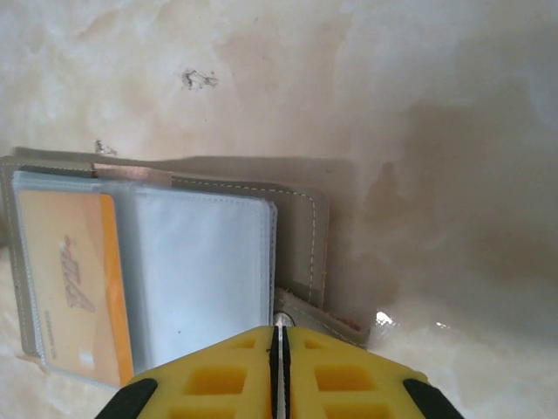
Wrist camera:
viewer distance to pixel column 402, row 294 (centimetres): 11
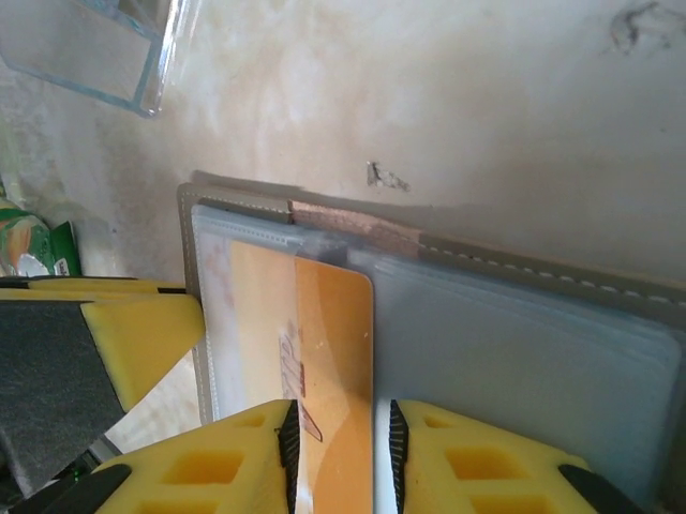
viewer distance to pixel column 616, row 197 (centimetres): 7
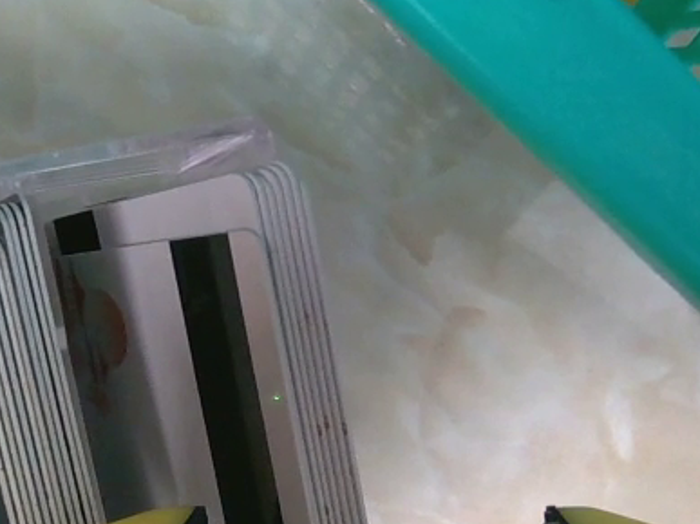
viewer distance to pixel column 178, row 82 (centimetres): 15
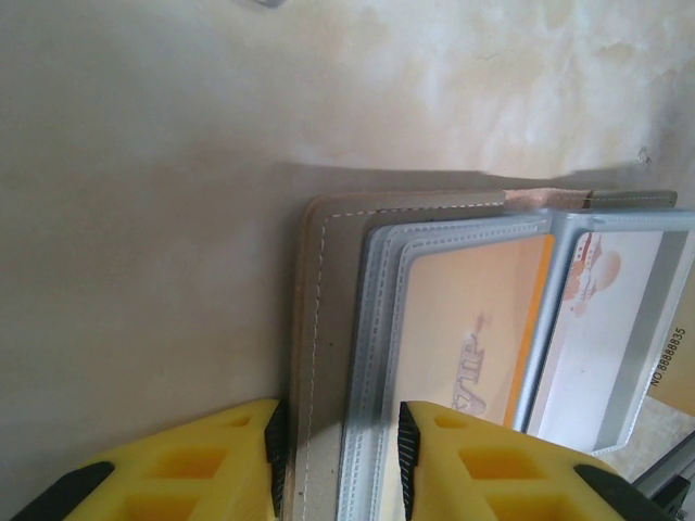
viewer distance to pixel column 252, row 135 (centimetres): 7
